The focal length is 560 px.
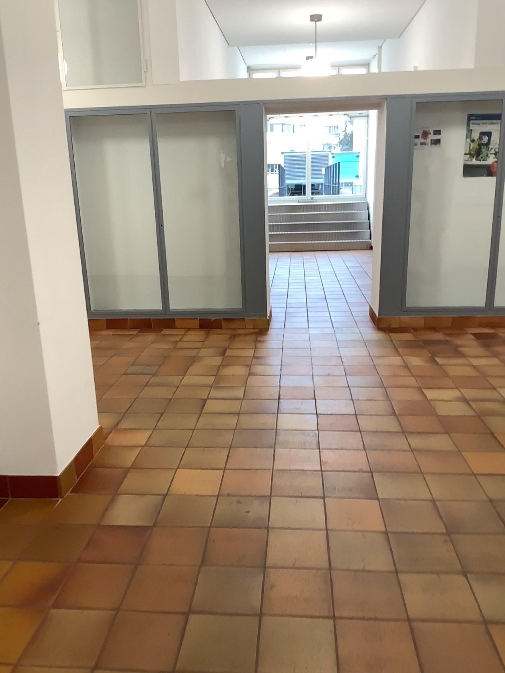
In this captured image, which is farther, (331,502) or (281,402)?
(281,402)

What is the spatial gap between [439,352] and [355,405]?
146cm

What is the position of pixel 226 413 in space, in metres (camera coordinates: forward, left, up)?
(3.67, 0.17, -0.55)

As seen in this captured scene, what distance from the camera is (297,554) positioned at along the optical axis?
7.40 feet

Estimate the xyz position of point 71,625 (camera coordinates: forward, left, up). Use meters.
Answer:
(1.92, 0.62, -1.02)

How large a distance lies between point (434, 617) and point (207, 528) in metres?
0.98

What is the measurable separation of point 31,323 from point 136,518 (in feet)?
3.26

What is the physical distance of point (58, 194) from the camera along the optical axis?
2.69 metres

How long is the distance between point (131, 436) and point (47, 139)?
1.71 meters

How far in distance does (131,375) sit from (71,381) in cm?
160

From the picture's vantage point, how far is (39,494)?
106 inches

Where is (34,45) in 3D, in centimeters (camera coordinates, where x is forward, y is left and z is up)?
(245, 95, 124)

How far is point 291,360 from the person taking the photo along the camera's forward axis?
15.4 ft

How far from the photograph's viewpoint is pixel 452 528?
2.40 meters

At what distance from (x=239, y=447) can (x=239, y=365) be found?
1.47 m

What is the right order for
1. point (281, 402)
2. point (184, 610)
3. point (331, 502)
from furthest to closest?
1. point (281, 402)
2. point (331, 502)
3. point (184, 610)

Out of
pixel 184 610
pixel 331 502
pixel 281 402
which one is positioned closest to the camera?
pixel 184 610

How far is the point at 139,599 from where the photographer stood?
2035 mm

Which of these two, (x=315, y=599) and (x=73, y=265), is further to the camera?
(x=73, y=265)

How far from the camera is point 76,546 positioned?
7.68 ft

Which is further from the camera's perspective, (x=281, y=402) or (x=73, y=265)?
(x=281, y=402)

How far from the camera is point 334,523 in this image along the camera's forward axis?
2.45 metres

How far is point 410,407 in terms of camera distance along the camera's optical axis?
3676 mm
